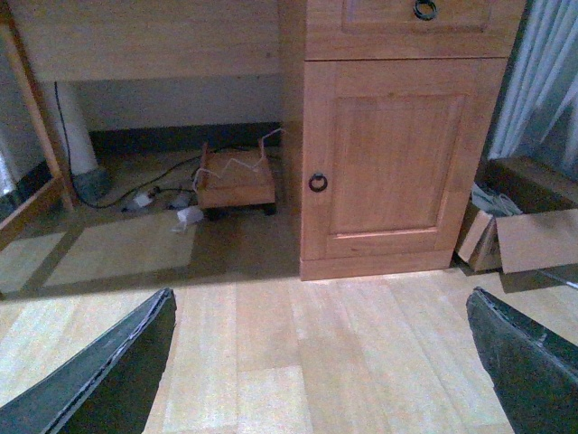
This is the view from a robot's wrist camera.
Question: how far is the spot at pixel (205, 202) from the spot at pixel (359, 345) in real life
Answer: 74.1 centimeters

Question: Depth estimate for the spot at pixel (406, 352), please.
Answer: 73.7 centimeters

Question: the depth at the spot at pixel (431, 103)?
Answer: 73.9 centimeters

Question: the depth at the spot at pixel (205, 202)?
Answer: 125.4 centimeters

